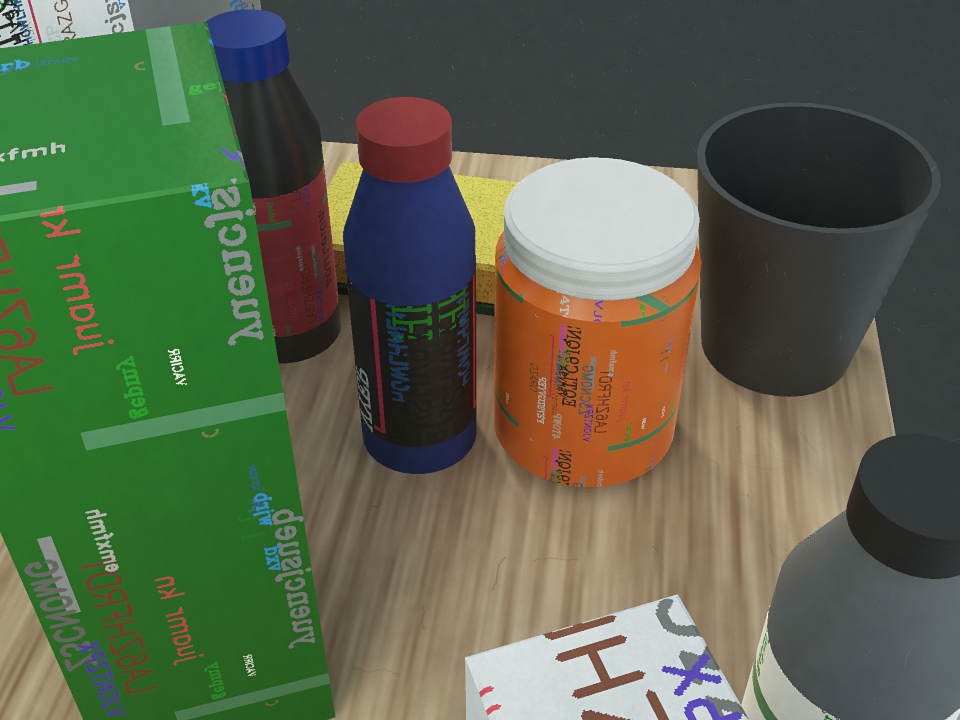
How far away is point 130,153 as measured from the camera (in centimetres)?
23.3

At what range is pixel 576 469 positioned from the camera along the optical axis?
0.420 metres

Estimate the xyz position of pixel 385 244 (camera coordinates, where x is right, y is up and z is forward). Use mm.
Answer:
(-30, 37, 370)

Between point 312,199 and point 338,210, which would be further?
point 338,210

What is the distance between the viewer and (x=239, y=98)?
0.410 m

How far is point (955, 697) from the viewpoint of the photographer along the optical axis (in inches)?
10.29

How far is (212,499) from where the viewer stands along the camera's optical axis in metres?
0.282

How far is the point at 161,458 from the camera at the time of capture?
268mm

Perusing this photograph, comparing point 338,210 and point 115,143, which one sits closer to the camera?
point 115,143

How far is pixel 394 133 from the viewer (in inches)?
13.99

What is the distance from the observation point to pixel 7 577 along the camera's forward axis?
1.322ft

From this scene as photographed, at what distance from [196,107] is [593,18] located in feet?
7.920

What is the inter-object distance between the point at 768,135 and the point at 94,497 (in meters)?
0.312

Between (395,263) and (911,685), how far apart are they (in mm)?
199

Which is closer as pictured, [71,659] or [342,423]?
[71,659]

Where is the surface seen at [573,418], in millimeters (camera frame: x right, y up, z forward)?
(33, -20, 403)

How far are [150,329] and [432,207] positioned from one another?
141 mm

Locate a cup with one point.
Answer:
(794, 275)
